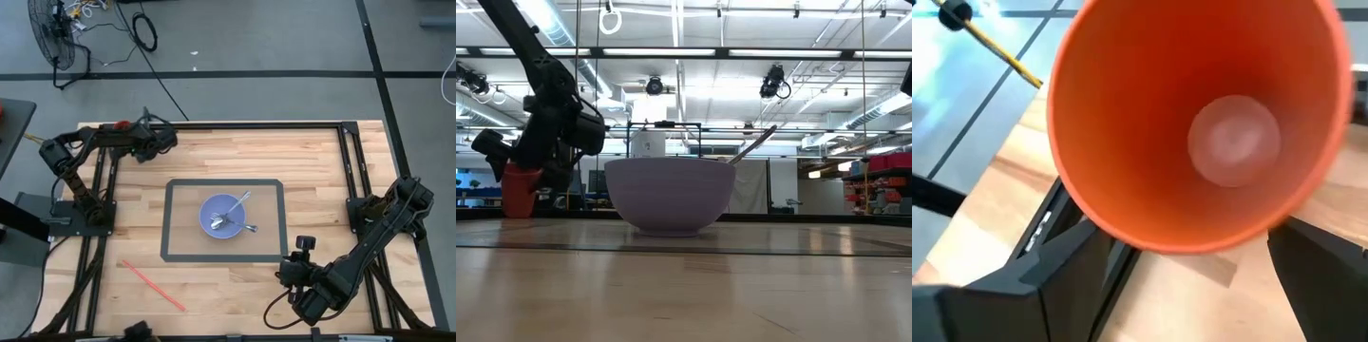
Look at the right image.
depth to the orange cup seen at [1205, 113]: 12.7 centimeters
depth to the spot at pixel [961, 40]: 276.7 centimeters
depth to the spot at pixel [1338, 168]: 15.2 centimeters
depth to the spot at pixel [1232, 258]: 15.7 centimeters
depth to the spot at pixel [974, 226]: 26.6 centimeters
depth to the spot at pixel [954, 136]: 208.4 centimeters
